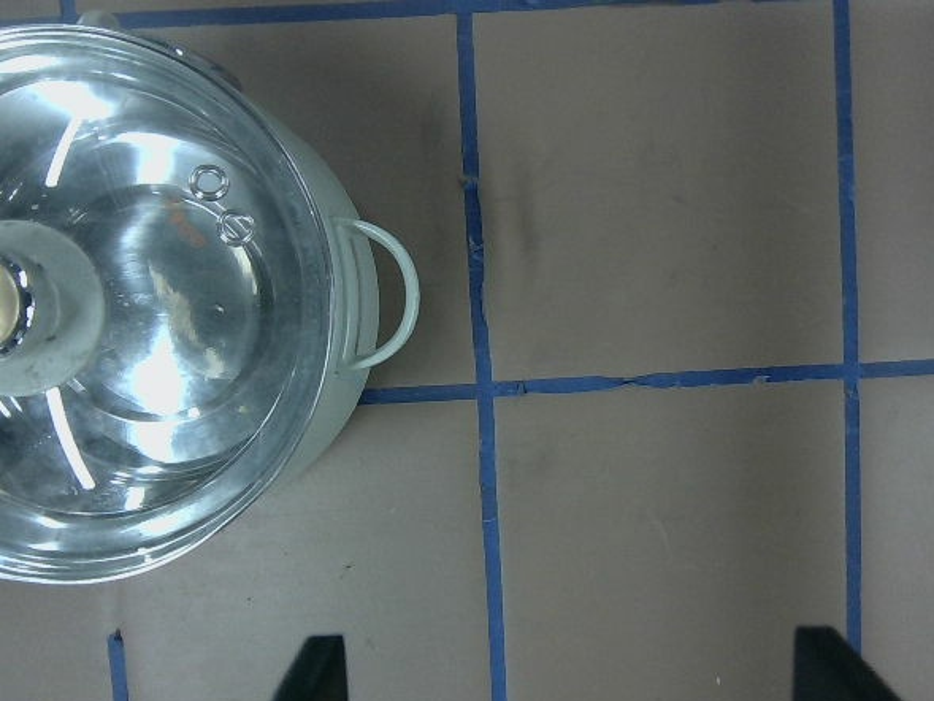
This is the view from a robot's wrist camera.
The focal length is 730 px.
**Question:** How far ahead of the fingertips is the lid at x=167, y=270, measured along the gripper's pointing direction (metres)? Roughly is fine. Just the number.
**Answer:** 0.25

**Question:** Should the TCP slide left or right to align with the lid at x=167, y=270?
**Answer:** left

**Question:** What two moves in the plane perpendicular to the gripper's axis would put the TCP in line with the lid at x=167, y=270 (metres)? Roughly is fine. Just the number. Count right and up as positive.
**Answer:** (-0.20, 0.10)

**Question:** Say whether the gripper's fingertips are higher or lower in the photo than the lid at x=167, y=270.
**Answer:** lower

